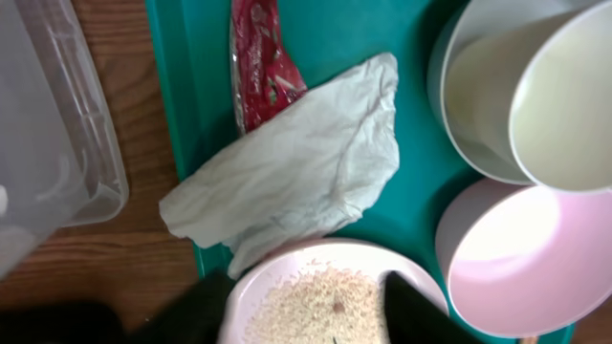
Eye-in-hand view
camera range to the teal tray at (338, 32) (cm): 18.7
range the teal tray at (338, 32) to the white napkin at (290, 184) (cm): 9.8
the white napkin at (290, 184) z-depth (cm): 19.9
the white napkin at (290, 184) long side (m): 0.152
